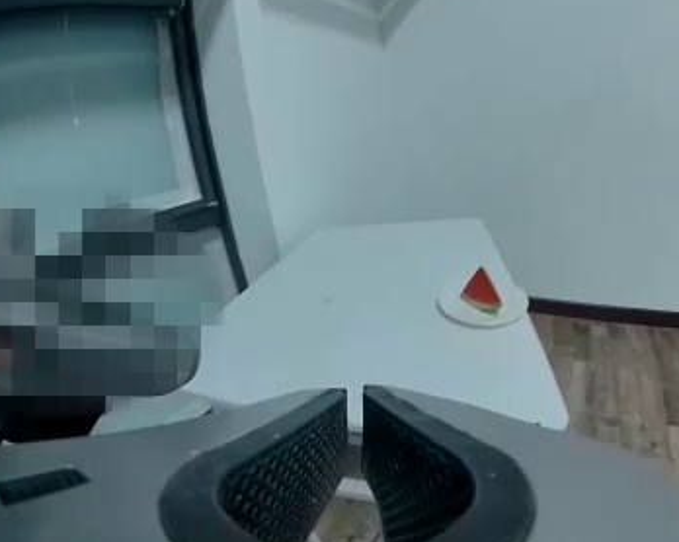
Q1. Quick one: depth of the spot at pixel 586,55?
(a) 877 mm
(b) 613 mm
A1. a

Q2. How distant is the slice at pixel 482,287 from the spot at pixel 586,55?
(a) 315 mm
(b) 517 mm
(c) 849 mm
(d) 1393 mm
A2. d

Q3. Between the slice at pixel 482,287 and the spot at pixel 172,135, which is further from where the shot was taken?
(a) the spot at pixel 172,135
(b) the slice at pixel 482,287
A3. a

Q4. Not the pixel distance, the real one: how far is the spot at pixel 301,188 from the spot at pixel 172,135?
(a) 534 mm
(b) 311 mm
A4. a

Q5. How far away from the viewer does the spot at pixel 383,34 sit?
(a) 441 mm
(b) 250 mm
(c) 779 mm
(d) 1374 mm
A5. d

